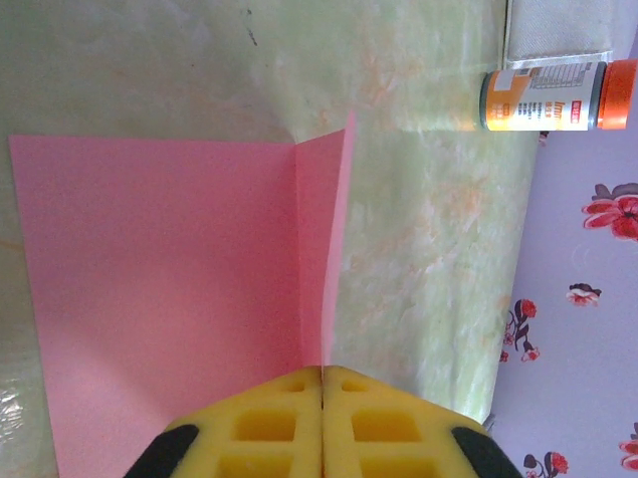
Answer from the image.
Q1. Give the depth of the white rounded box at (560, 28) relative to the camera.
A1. approximately 35.4 centimeters

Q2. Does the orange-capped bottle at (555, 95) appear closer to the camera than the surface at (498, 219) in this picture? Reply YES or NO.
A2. YES

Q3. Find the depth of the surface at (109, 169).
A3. approximately 10.6 centimeters

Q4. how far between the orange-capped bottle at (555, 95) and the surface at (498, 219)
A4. approximately 19.3 centimeters

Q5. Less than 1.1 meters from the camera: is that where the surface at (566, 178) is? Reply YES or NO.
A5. YES

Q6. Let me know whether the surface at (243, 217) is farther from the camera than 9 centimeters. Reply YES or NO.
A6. YES

